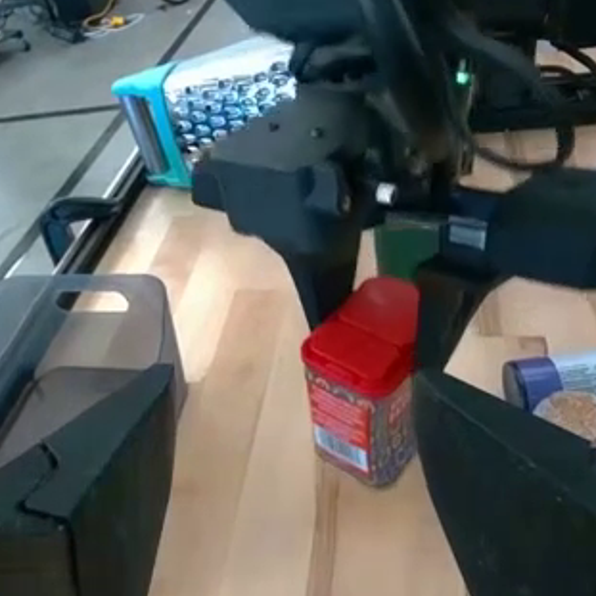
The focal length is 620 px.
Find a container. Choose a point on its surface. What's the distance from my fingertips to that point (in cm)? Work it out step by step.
Where the fingertips would meet: pixel (296, 392), depth ≈ 11.0 cm
Container: pixel (359, 345), depth ≈ 27.4 cm
Forward = object depth − fingertip depth = 27.4 − 11.0 = 16.4 cm
Right of the fingertips ≈ 4.3 cm
Down from the fingertips ≈ 0.8 cm
Total distance = √(forward² + right² + down²) = √(16.4² + 4.3² + 0.8²) = 17.0 cm
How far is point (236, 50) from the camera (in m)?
0.542
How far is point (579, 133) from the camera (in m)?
0.570
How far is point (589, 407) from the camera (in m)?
0.286
